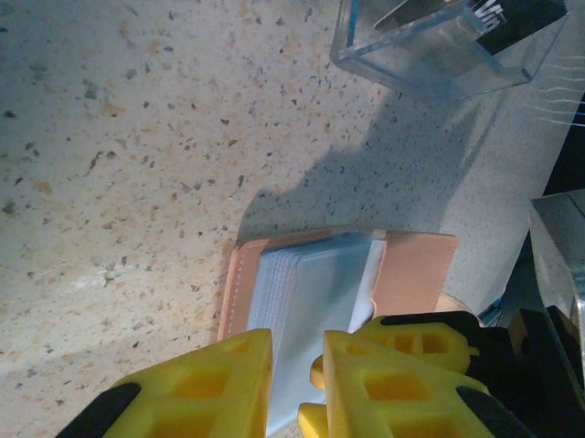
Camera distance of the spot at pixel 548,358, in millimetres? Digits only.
122
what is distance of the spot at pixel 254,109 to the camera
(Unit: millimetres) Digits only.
120
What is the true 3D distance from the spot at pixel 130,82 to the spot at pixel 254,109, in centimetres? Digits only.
4.2
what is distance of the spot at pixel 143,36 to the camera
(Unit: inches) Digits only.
3.5
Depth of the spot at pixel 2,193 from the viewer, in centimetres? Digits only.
7.9
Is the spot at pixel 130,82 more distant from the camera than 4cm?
yes
